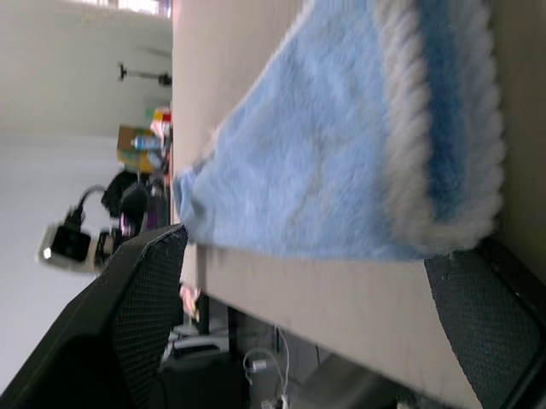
Tell me if the surface at 322,287 is beyond 30 centimetres from the camera.

Nope.

Give me the depth of the surface at 130,213.

Approximately 39.0 centimetres.

Need to know how much deeper the surface at 403,369 is than the surface at 484,329.

Approximately 4.1 centimetres.

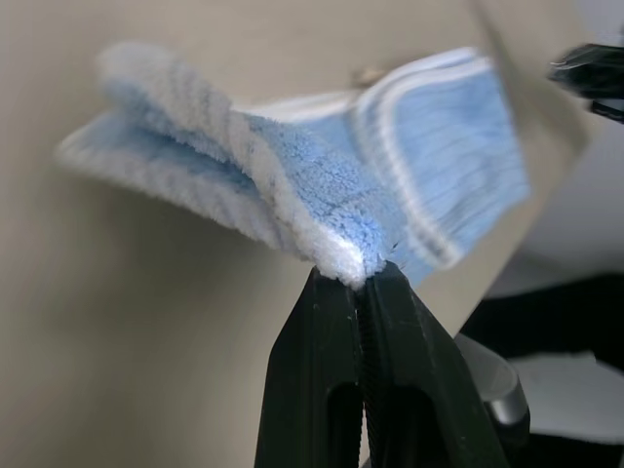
Tell me if the surface at 457,211 is beyond 9.7 centimetres from the camera.

Yep.

Give me the depth of the surface at 371,214.

Approximately 8.5 centimetres.

Need to know how much deeper the surface at 492,397 is than the surface at 621,103.

Approximately 16.1 centimetres.

